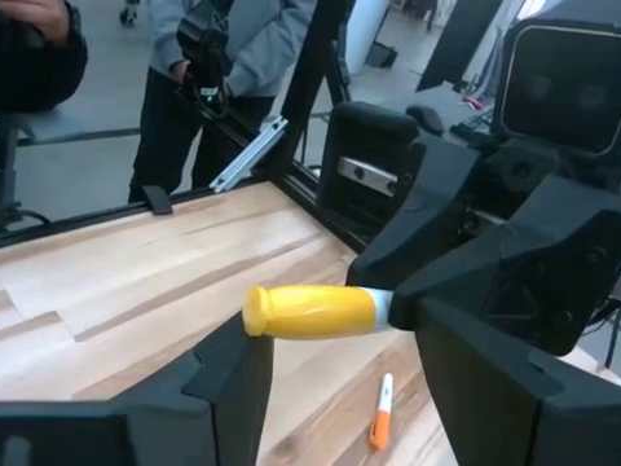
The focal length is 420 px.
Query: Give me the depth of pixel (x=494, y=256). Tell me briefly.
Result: The estimated depth of pixel (x=494, y=256) from the camera is 11.8 cm.
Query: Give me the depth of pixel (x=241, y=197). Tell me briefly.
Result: The estimated depth of pixel (x=241, y=197) from the camera is 62.2 cm.
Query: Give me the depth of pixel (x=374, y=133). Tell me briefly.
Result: The estimated depth of pixel (x=374, y=133) from the camera is 19.2 cm.
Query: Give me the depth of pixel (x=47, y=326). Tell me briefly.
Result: The estimated depth of pixel (x=47, y=326) from the camera is 36.5 cm.
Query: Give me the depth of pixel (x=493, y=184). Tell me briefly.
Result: The estimated depth of pixel (x=493, y=184) from the camera is 15.6 cm.
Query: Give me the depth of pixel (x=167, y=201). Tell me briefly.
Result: The estimated depth of pixel (x=167, y=201) from the camera is 54.5 cm.
